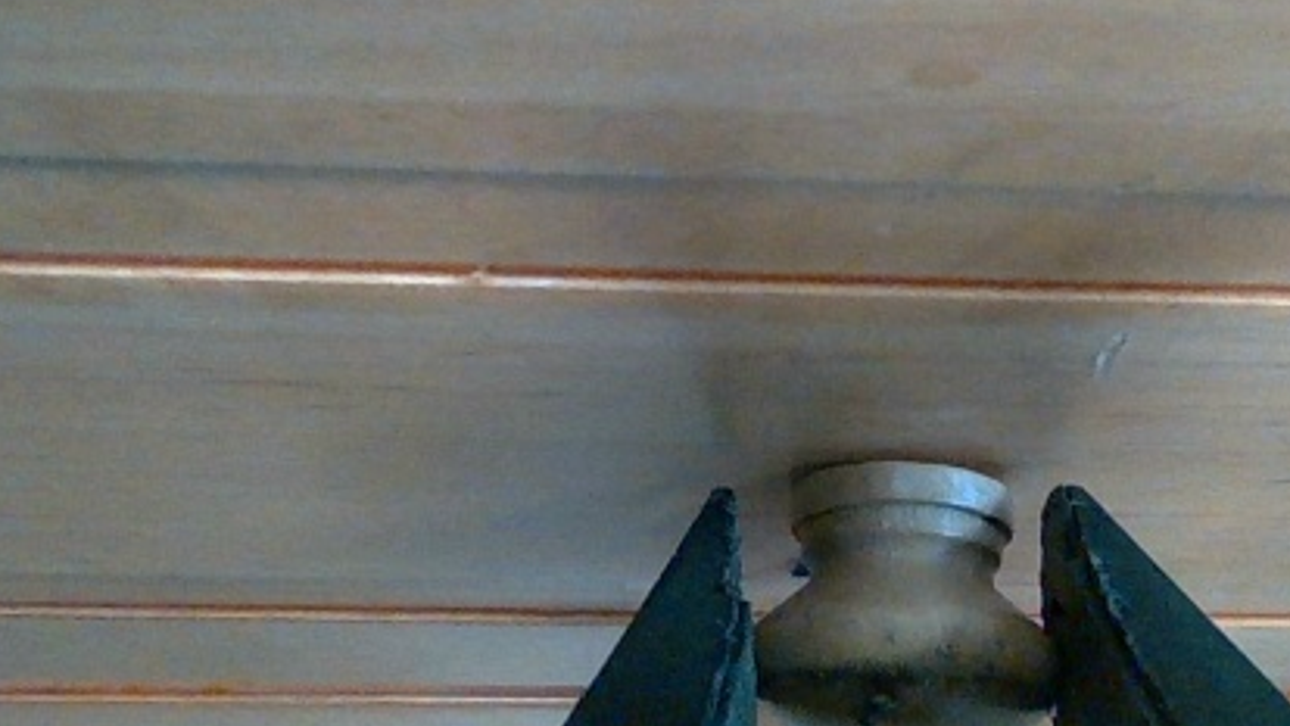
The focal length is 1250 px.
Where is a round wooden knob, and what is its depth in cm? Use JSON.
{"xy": [905, 634], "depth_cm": 8.7}
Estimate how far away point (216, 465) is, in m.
0.092
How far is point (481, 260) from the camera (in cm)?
7.0
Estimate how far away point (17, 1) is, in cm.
5.6
